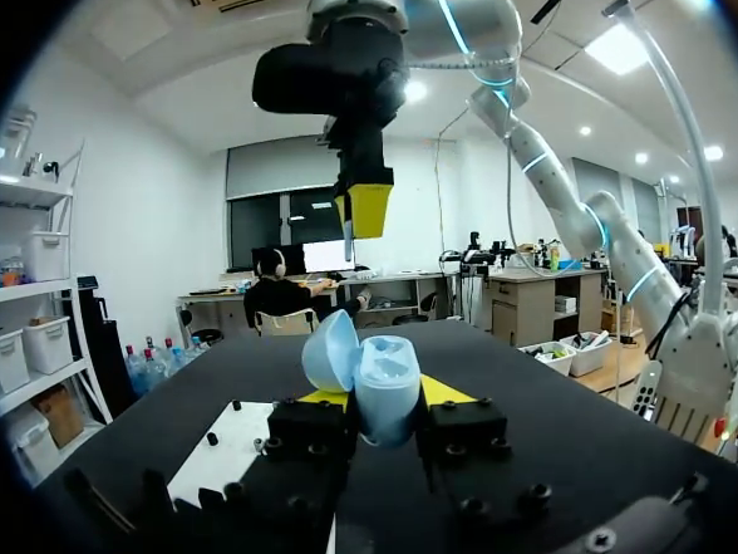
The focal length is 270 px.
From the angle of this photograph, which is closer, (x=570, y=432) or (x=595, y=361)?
(x=570, y=432)

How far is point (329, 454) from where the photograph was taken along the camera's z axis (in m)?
0.067

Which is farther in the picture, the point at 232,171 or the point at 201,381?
the point at 232,171

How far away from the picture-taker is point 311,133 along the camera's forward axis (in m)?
2.801

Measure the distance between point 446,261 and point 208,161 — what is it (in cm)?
321.5

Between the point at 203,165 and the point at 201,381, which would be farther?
the point at 203,165

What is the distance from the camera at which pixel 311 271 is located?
2.745m

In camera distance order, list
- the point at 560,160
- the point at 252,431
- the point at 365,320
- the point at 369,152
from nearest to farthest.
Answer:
the point at 369,152
the point at 252,431
the point at 365,320
the point at 560,160

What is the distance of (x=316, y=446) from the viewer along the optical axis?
0.070 m

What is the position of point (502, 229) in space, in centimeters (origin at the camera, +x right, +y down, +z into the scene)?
(155.1, -56.2, 277.0)

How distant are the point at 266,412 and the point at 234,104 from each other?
2.638m

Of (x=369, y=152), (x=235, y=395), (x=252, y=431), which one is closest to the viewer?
(x=369, y=152)

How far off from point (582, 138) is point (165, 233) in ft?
16.546

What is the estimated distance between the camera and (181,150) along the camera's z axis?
2.139 metres

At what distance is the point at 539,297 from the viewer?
5.177ft

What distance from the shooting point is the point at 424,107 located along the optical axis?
2290mm

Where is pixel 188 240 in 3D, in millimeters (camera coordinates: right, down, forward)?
(-2032, -406, 2452)

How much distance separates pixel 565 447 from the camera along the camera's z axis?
0.159m

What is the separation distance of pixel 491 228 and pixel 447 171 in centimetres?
86.7

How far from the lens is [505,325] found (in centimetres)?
174.1

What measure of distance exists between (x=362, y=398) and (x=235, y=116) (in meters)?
2.923

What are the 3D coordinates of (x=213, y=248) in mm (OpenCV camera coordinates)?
(-1940, -358, 2882)

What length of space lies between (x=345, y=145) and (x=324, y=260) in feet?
8.553
